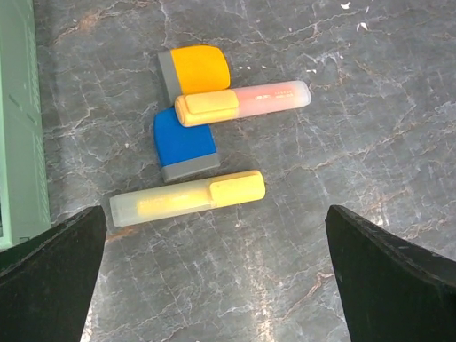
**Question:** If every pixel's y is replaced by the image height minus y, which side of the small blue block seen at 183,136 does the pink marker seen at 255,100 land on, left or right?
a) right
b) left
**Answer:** a) right

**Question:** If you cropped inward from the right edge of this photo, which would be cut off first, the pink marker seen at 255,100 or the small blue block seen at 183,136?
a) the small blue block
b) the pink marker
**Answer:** b) the pink marker

